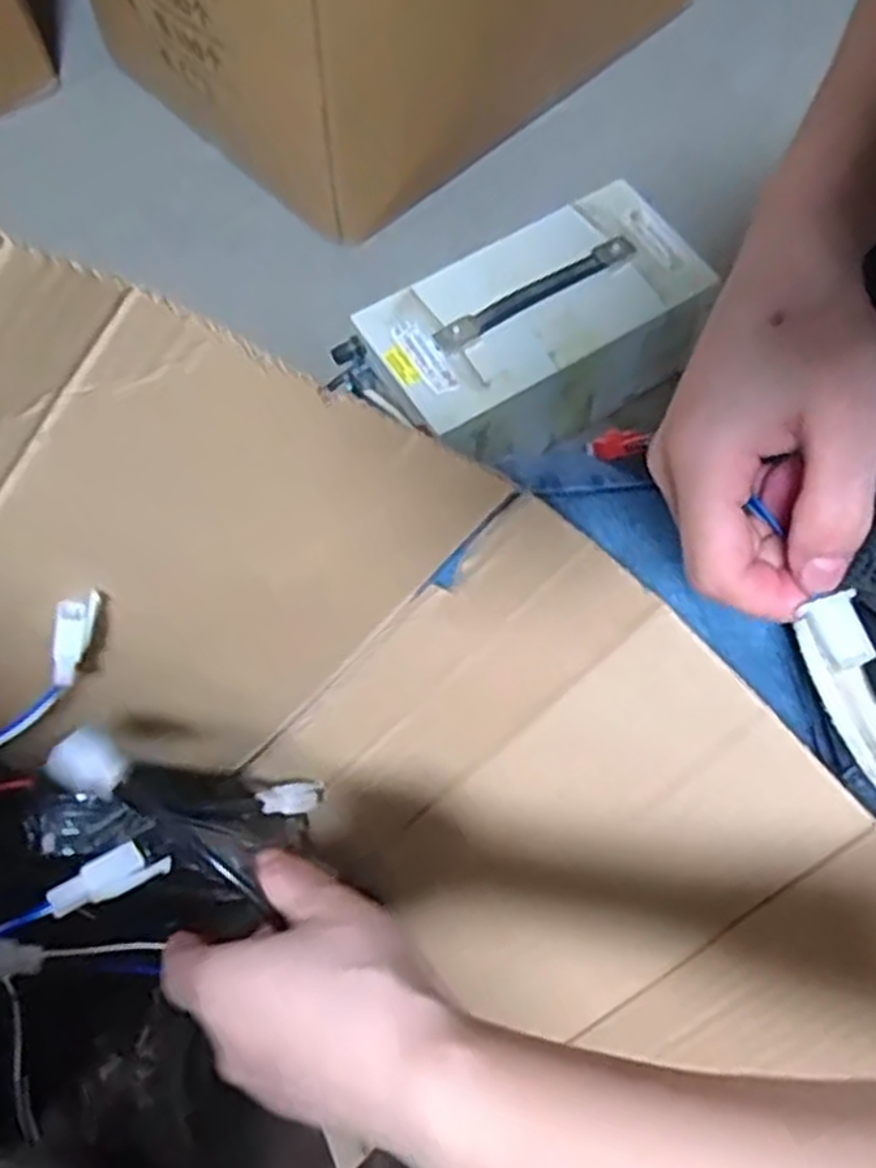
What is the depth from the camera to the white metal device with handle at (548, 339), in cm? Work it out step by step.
Edge pixels: (331, 390), (667, 221)
Physical size across the view ≈ 35.0 cm
Size in pixels = √((667 − 331)² + (390 − 221)²) = 376 px
Focal length ≈ 930 px
Distance = focal length × physical size ÷ size in pixels = 930 × 35.0 ÷ 376 = 86.6 cm
